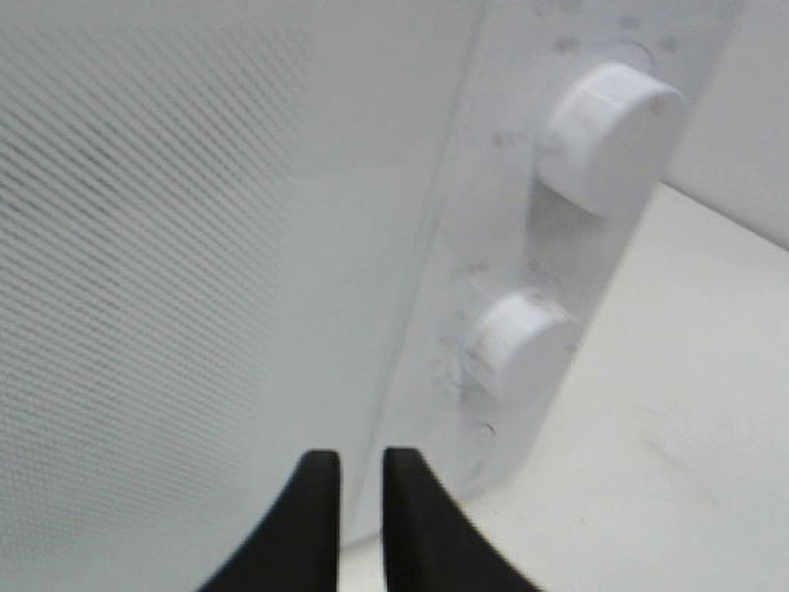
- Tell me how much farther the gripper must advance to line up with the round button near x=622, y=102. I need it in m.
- Looks like 0.083 meters.
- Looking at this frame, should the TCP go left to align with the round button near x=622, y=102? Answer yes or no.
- No.
